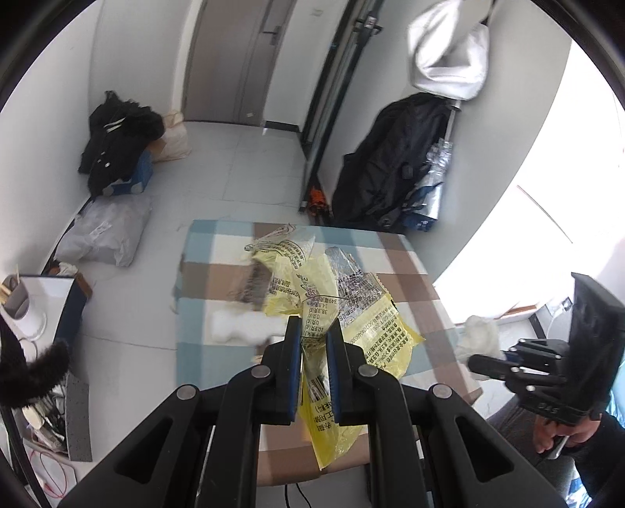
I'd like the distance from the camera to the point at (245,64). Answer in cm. Approximately 156.7 cm.
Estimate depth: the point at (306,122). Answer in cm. Approximately 194.1 cm.
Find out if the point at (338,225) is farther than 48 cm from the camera Yes.
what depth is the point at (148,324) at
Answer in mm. Approximately 618 mm.
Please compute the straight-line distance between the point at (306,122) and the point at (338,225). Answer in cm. Approximately 175.2 cm.
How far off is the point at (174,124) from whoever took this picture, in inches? Approximately 45.4 in.
